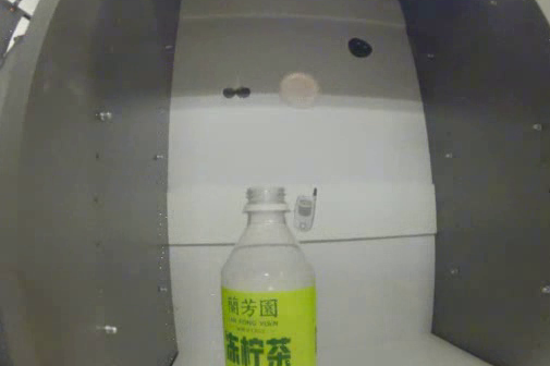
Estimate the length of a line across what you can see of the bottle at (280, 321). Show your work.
Physical size ≈ 6.0 cm
Opposite edges: (223, 323), (316, 320)
Size in pixels = sqrt((316 - 223)^2 + (323 - 320)^2) = 93 px
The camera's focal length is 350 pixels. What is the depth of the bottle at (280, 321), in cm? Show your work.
Depth = focal length * physical size / size in pixels = 350 * 6.0 / 93 = 22.6 cm
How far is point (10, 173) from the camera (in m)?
0.135
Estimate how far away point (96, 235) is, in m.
0.228
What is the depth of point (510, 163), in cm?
29.1
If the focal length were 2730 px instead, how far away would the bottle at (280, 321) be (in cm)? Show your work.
Depth = focal length * physical size / size in pixels = 2730 * 6.0 / 93 = 176.1 cm
